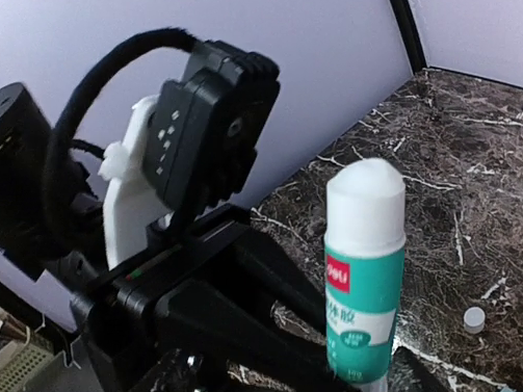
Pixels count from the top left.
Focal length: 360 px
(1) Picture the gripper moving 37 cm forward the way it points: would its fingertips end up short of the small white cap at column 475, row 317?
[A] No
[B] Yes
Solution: [A]
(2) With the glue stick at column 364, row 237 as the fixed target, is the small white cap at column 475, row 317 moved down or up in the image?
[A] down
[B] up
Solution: [B]
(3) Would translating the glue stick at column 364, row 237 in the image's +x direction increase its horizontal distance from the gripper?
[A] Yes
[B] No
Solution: [A]
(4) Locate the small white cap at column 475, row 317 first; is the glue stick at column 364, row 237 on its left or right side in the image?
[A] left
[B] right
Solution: [A]
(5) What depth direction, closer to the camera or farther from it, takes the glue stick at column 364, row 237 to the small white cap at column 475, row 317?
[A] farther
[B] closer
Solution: [A]
